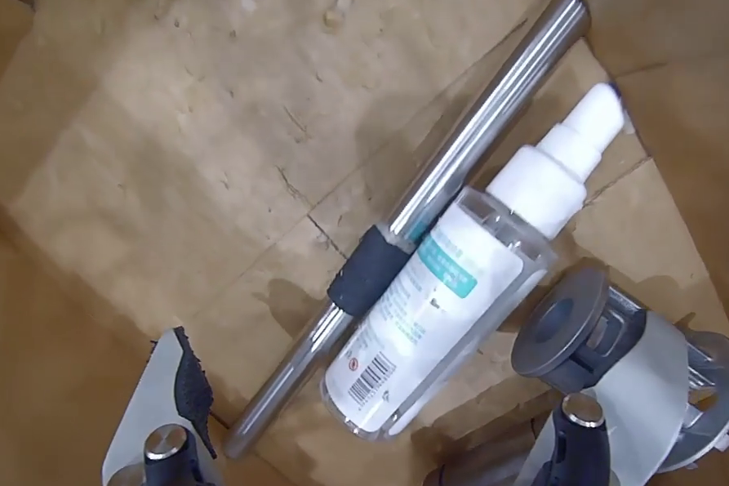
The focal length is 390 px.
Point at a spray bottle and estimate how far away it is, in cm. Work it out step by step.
Location: (486, 252)
Edge pixels: (340, 418), (618, 102)
Span in pixels = √((618 - 340)² + (418 - 102)²) = 421 px
Real span ≈ 13.8 cm
Depth = focal length · real span / span in pixels = 390 · 13.8 / 421 = 12.8 cm
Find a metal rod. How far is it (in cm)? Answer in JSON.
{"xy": [559, 24], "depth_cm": 11.1}
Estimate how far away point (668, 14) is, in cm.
8.0
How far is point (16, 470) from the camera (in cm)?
12.2
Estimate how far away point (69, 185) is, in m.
0.152
